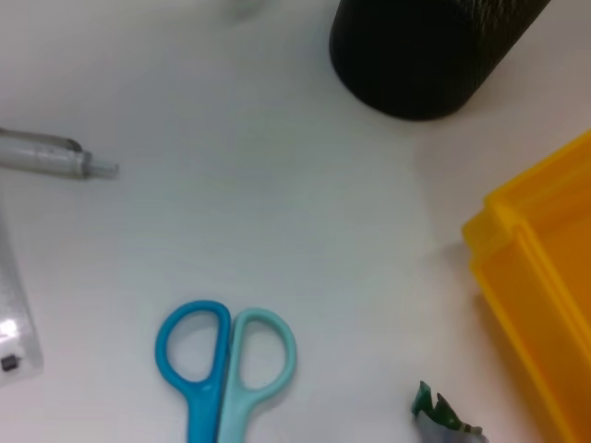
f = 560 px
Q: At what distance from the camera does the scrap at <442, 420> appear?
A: 21.1 cm.
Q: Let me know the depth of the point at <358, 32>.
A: 24.7 cm.
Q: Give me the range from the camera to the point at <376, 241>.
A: 24.4 cm.
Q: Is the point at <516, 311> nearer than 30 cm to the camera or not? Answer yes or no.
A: Yes.
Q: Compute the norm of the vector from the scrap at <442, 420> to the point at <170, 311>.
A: 11.1 cm.
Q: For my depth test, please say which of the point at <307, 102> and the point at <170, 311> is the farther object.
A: The point at <307, 102>.
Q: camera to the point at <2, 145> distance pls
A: 22.2 cm.
